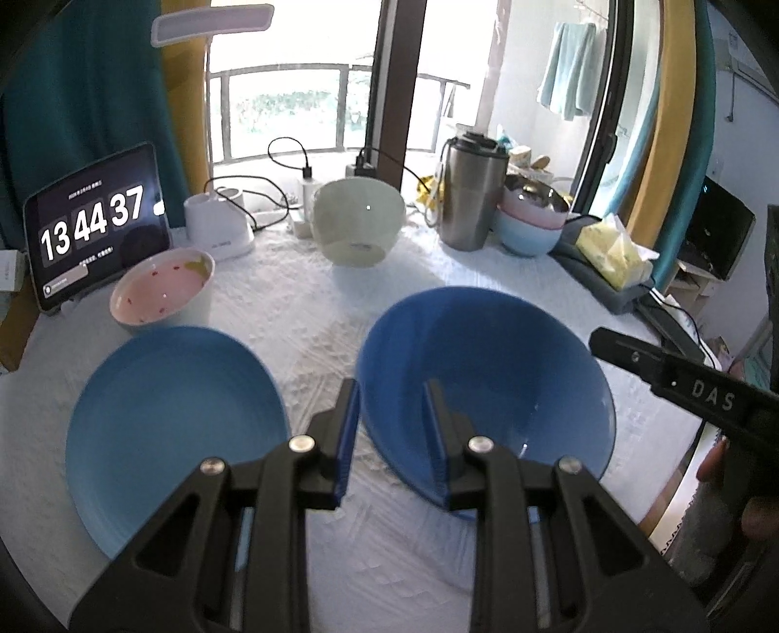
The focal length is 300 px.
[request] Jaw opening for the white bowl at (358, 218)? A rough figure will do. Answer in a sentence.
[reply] The white bowl at (358, 218) is roughly 0.10 metres across.
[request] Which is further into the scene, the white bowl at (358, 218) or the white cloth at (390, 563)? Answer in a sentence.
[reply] As for the white bowl at (358, 218) and the white cloth at (390, 563), the farther away is the white bowl.
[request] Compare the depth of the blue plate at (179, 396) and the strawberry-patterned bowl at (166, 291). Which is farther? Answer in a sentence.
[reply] Comparing how far the blue plate at (179, 396) and the strawberry-patterned bowl at (166, 291) are from the camera, the farther is the strawberry-patterned bowl.
